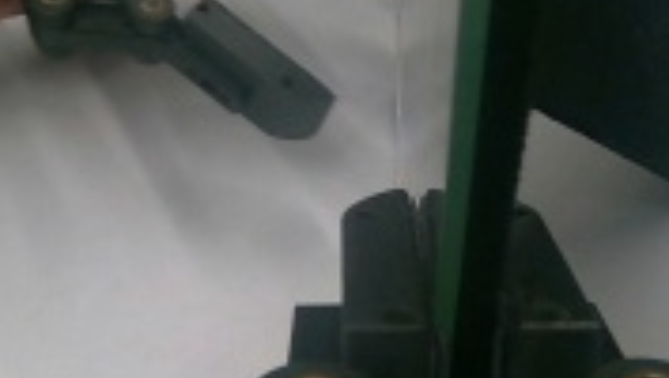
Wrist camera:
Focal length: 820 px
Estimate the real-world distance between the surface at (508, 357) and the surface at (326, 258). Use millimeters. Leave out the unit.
137

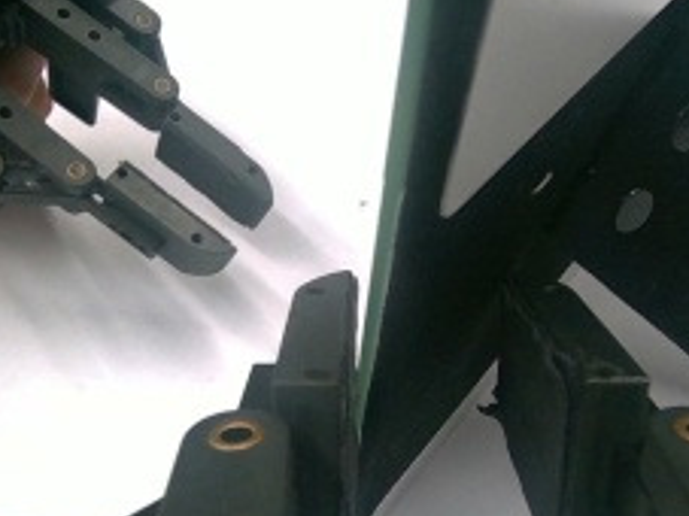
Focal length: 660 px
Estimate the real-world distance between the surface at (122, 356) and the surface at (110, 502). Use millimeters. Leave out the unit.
51

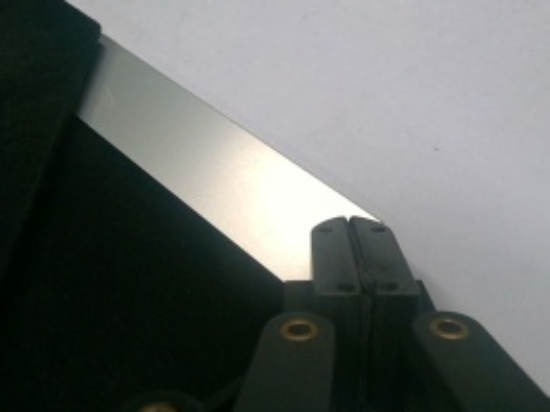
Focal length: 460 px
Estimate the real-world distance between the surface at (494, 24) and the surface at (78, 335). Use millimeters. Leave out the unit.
164

